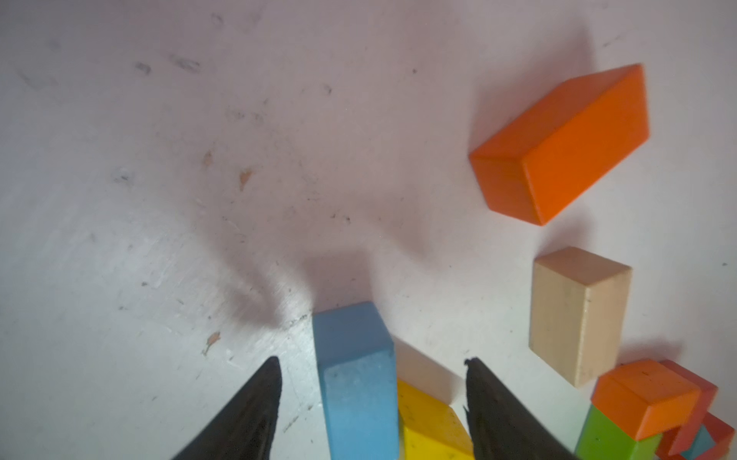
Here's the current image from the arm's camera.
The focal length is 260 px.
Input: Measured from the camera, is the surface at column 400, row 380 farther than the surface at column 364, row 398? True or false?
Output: True
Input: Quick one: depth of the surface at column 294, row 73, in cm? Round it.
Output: 9
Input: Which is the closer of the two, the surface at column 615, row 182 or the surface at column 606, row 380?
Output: surface at column 615, row 182
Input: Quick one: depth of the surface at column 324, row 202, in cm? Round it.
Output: 10
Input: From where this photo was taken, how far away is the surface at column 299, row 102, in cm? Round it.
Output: 9
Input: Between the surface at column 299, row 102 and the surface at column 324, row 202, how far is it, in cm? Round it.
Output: 3
